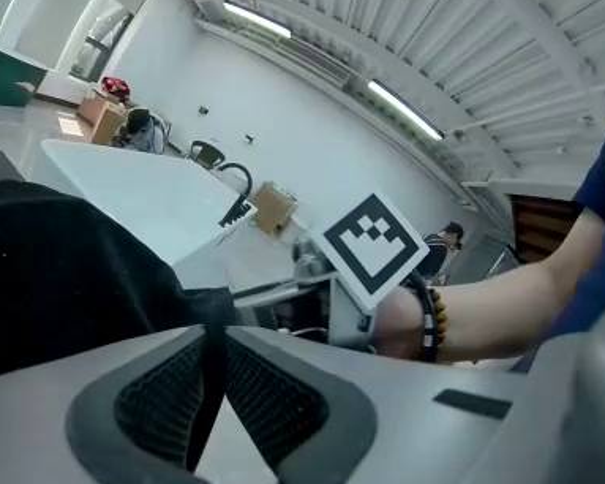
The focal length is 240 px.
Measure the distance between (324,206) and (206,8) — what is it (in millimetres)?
4399

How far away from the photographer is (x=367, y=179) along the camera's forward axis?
4529mm

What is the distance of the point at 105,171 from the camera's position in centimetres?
70.3

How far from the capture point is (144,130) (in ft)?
4.556

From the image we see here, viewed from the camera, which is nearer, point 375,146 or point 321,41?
point 321,41

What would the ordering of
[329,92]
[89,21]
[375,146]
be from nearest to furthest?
[89,21], [329,92], [375,146]

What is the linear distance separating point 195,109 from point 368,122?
3.404 metres

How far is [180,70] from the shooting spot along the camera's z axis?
12.331 feet

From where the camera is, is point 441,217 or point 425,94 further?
point 441,217

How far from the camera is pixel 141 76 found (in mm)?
3020

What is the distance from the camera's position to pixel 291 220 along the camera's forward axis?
4264 millimetres

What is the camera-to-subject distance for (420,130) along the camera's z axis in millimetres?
4035

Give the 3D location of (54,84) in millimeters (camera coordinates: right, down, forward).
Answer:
(-3287, -2220, 1662)

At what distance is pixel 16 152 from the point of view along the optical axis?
86.1 centimetres

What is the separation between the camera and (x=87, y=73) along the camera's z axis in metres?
2.230

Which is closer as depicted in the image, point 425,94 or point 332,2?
point 332,2

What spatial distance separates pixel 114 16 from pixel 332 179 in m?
4.752

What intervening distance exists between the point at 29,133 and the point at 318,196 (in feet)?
14.596

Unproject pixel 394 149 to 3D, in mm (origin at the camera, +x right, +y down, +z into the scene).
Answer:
(1775, -1651, 4400)

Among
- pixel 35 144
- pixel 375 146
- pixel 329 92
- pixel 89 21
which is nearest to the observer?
pixel 35 144

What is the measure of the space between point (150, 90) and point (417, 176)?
5.476 metres

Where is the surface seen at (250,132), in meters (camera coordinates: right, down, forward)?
(-0.911, -2.113, 4.218)

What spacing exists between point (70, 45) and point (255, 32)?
3.158 meters
